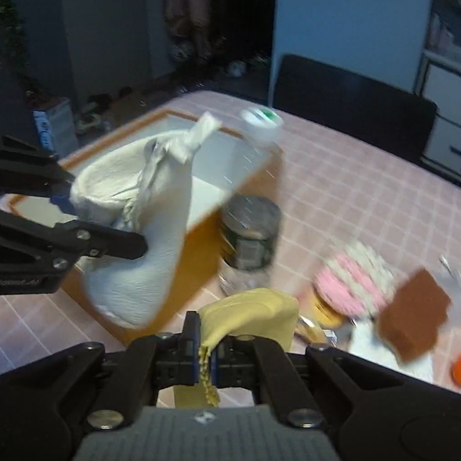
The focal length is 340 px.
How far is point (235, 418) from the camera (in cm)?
6.1
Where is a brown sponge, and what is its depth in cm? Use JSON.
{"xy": [409, 324], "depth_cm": 30.7}
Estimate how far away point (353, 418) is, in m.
0.056
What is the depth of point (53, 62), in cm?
194.4
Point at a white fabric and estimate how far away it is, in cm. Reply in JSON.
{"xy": [137, 188], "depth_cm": 19.5}
